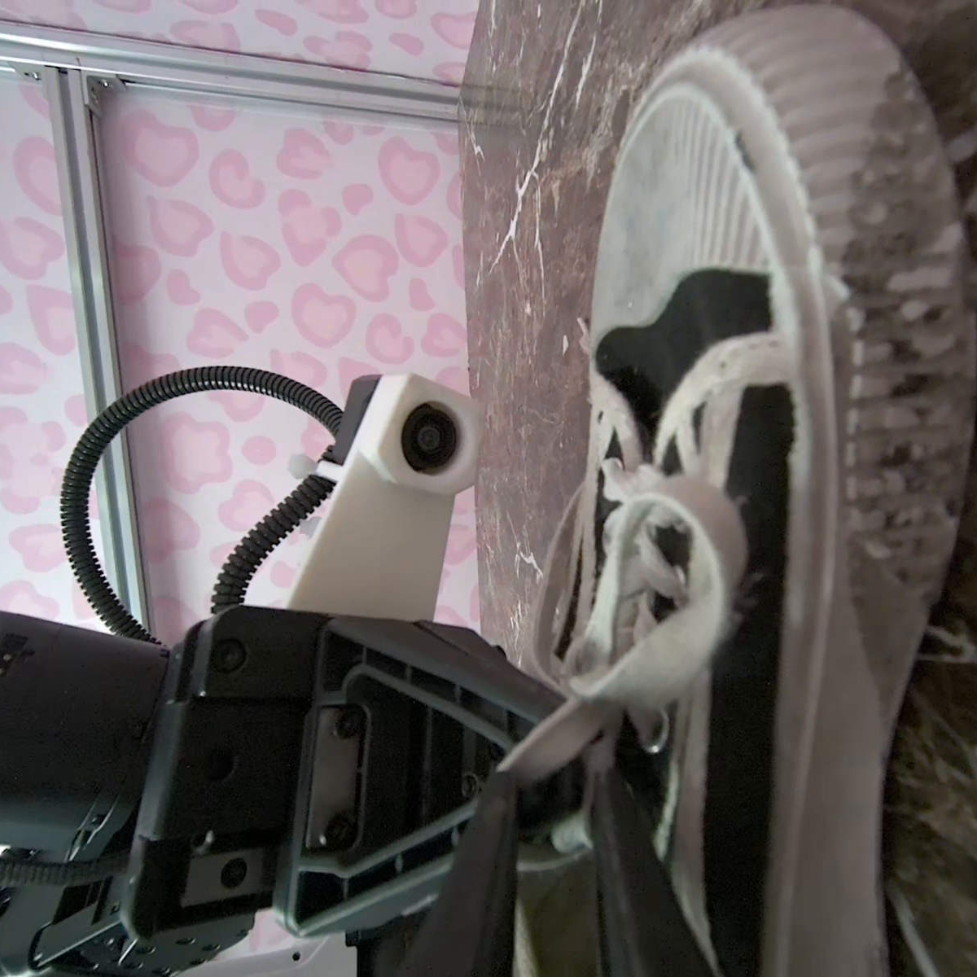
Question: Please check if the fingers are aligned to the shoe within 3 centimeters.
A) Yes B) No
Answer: B)

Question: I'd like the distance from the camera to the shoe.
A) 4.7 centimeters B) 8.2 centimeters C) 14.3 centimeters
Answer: B)

